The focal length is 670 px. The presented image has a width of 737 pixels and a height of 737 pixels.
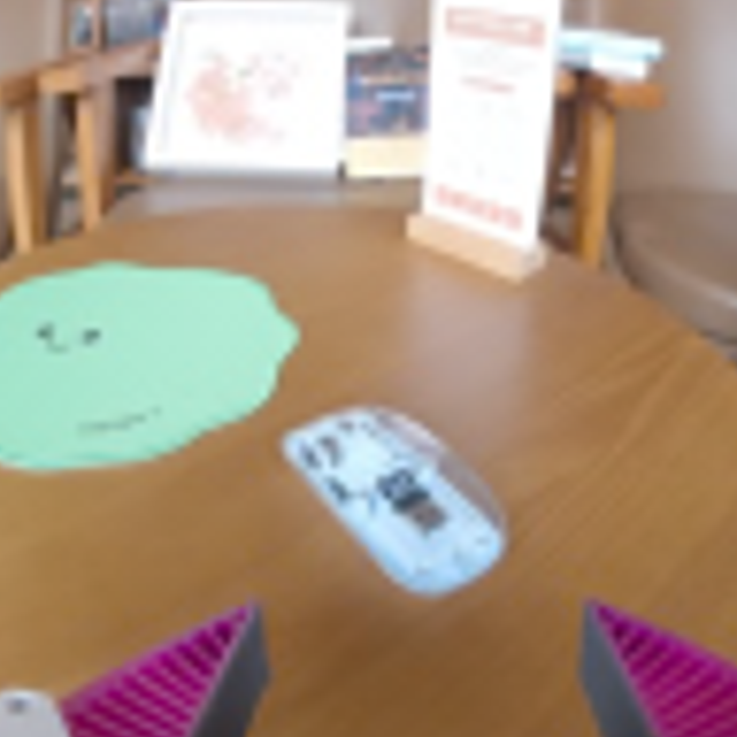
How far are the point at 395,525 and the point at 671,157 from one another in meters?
0.98

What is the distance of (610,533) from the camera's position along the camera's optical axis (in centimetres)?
27.9

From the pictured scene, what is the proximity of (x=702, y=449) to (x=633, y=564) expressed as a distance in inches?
3.82

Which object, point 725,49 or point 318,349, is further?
point 725,49

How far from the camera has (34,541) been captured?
0.882 feet

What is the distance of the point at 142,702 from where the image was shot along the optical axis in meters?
0.11

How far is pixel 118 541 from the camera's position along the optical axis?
27.3cm

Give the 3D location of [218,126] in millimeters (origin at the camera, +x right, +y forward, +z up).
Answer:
(-233, 960, 364)

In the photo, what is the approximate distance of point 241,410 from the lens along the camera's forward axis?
0.35 meters

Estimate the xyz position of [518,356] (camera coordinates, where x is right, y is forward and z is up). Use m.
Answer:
(0.089, 0.394, 0.007)

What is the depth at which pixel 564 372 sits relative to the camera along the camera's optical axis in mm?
383

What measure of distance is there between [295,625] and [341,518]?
2.29 inches

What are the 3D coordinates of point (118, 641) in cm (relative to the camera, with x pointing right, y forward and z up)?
(-9.8, 23.2, -10.4)

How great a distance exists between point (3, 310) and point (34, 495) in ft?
0.66

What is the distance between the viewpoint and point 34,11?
97.5 centimetres

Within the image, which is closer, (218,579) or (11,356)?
(218,579)

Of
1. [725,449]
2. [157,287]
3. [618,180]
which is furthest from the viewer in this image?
[618,180]

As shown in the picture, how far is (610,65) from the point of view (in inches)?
27.75

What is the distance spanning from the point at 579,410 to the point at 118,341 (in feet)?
0.91

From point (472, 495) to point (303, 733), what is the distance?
0.13 metres

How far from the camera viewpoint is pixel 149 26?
178.5 cm

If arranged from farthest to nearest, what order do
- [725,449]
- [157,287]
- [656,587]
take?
[157,287], [725,449], [656,587]

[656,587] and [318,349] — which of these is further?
[318,349]
